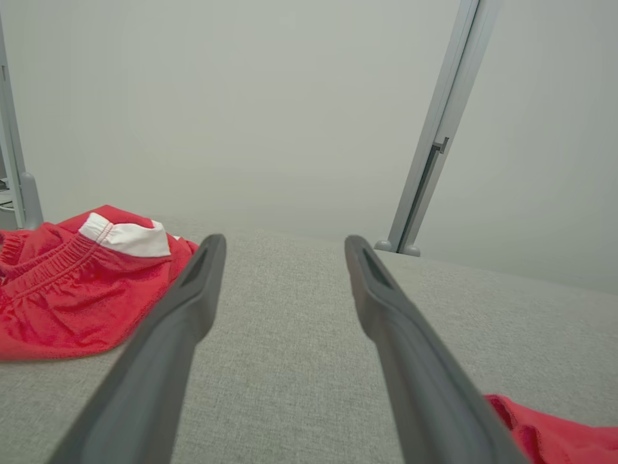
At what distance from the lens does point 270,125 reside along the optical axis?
705 mm

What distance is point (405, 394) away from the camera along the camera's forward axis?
0.210ft

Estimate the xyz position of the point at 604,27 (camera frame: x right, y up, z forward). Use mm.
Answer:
(542, 374, 560)

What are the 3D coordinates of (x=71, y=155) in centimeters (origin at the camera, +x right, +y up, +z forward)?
(-63.3, 20.3, 79.5)

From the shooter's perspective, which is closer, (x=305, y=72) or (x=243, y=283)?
(x=243, y=283)

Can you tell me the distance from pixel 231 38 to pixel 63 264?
23.11 inches

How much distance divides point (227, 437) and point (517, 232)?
30.76 inches

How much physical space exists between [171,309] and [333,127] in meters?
0.672

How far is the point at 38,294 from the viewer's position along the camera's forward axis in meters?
0.233

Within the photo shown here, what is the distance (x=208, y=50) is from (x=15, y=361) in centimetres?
64.7

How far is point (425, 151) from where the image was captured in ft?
2.288

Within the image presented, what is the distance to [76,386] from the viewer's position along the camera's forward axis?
0.701ft

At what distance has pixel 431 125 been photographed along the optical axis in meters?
0.673

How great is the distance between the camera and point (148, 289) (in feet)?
0.859

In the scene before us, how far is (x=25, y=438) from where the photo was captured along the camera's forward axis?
0.179 m

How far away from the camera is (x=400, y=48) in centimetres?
61.3

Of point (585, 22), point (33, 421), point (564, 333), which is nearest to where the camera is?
point (33, 421)

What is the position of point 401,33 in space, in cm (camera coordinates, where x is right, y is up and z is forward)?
(17.8, 38.3, 60.3)

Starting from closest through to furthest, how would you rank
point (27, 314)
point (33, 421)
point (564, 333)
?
1. point (33, 421)
2. point (27, 314)
3. point (564, 333)

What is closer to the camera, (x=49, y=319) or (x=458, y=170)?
(x=49, y=319)

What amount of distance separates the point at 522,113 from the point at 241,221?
669mm

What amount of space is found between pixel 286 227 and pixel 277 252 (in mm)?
395

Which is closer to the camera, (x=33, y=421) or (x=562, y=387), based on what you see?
(x=33, y=421)
